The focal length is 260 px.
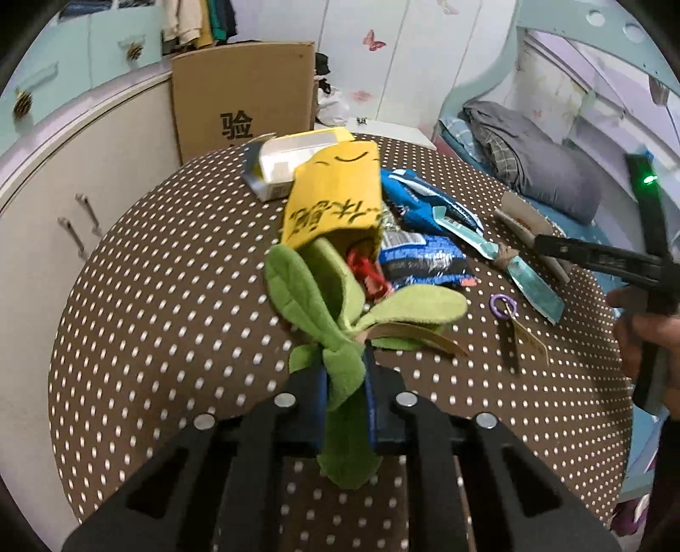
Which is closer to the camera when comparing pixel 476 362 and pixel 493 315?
pixel 476 362

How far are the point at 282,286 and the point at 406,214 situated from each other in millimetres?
114

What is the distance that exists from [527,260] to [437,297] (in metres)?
0.15

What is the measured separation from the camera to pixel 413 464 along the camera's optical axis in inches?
2.10

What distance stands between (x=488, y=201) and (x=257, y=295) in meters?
0.28

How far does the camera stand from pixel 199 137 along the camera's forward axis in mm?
670

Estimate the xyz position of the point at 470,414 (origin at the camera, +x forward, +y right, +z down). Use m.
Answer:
(0.121, 0.072, 0.074)

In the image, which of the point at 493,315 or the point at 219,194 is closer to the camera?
the point at 493,315

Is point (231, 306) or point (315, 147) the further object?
point (315, 147)

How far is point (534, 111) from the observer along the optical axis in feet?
3.73

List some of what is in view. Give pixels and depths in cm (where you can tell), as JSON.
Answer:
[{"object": "teal packet", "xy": [536, 285], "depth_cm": 18.0}, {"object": "yellow pouch", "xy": [336, 200], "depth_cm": 13.6}, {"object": "purple-ringed tag", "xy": [502, 304], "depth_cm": 17.4}, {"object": "green felt leaf", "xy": [298, 289]}, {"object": "curved cabinet", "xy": [85, 178]}, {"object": "white-yellow carton", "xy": [293, 157], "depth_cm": 18.6}]

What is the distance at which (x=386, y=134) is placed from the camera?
1.18m

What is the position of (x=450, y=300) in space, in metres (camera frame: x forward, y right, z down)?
(0.143, 0.063, 0.010)

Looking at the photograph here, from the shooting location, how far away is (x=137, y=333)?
118 mm

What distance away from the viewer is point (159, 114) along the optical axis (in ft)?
1.70

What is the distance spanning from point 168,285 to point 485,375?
207 mm

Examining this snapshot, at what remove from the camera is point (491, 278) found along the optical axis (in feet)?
0.62

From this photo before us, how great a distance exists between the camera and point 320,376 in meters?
0.09
